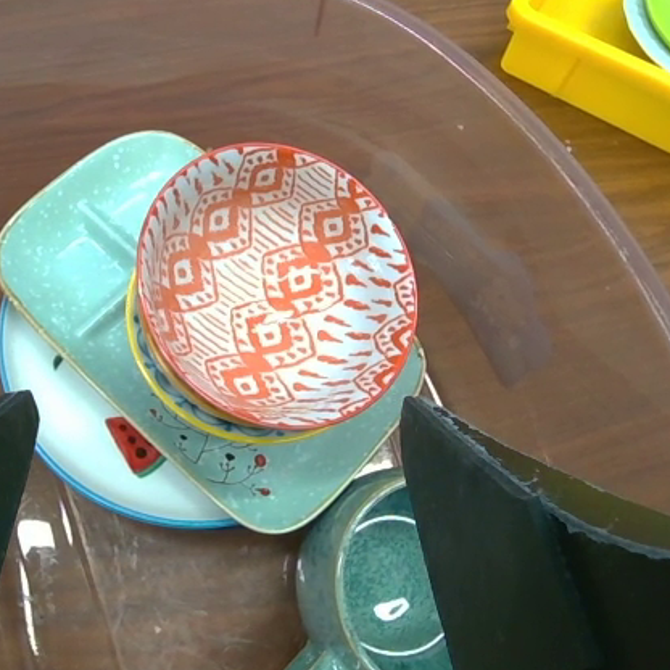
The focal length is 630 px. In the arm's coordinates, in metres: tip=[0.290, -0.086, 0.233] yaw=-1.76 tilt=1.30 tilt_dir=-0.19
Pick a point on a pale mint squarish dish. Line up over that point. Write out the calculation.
Pale mint squarish dish: pixel (71, 245)
Spot straight below the gripper: (220, 513)
Gap right in the image ~ -0.084 m
Gap up in the image ~ 0.137 m
Image right, in the arm's axes = (cos(yaw), sin(yaw)) = (cos(-1.76), sin(-1.76)) = (-0.188, -0.982)
Image up, in the arm's axes = (-sin(yaw), cos(yaw)) = (0.982, -0.188)
Move = gap right * image right + gap up * image up = -0.084 * (-0.188, -0.982) + 0.137 * (0.982, -0.188) = (0.150, 0.057) m
Goal = tip + move = (0.290, -0.086) + (0.150, 0.057) = (0.440, -0.029) m
Length of the move = sqrt(0.150**2 + 0.057**2) = 0.160 m
Lined up before the move (within 0.02 m)? 0.160 >= 0.02, so no
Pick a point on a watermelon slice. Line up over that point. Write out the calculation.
Watermelon slice: pixel (134, 446)
Spot straight below the gripper: (220, 513)
Gap right in the image ~ -0.043 m
Gap up in the image ~ 0.031 m
Image right, in the arm's axes = (cos(yaw), sin(yaw)) = (cos(-1.76), sin(-1.76)) = (-0.188, -0.982)
Image up, in the arm's axes = (-sin(yaw), cos(yaw)) = (0.982, -0.188)
Move = gap right * image right + gap up * image up = -0.043 * (-0.188, -0.982) + 0.031 * (0.982, -0.188) = (0.039, 0.036) m
Goal = tip + move = (0.290, -0.086) + (0.039, 0.036) = (0.329, -0.050) m
Length of the move = sqrt(0.039**2 + 0.036**2) = 0.053 m
Lined up before the move (within 0.02 m)? 0.053 >= 0.02, so no
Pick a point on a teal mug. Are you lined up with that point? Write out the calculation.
Teal mug: pixel (385, 601)
Spot straight below the gripper: (220, 513)
Gap right in the image ~ 0.086 m
Gap up in the image ~ -0.038 m
Image right, in the arm's axes = (cos(yaw), sin(yaw)) = (cos(-1.76), sin(-1.76)) = (-0.188, -0.982)
Image up, in the arm's axes = (-sin(yaw), cos(yaw)) = (0.982, -0.188)
Move = gap right * image right + gap up * image up = 0.086 * (-0.188, -0.982) + (-0.038) * (0.982, -0.188) = (-0.053, -0.077) m
Goal = tip + move = (0.290, -0.086) + (-0.053, -0.077) = (0.237, -0.163) m
Length of the move = sqrt((-0.053)**2 + (-0.077)**2) = 0.093 m
Lined up (within 0.02 m)? 0.093 >= 0.02, so no
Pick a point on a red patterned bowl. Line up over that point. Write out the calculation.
Red patterned bowl: pixel (276, 277)
Spot straight below the gripper: (220, 513)
Gap right in the image ~ 0.024 m
Gap up in the image ~ 0.098 m
Image right, in the arm's axes = (cos(yaw), sin(yaw)) = (cos(-1.76), sin(-1.76)) = (-0.188, -0.982)
Image up, in the arm's axes = (-sin(yaw), cos(yaw)) = (0.982, -0.188)
Move = gap right * image right + gap up * image up = 0.024 * (-0.188, -0.982) + 0.098 * (0.982, -0.188) = (0.092, -0.042) m
Goal = tip + move = (0.290, -0.086) + (0.092, -0.042) = (0.382, -0.128) m
Length of the move = sqrt(0.092**2 + (-0.042)**2) = 0.101 m
Lined up before the move (within 0.02 m)? 0.101 >= 0.02, so no
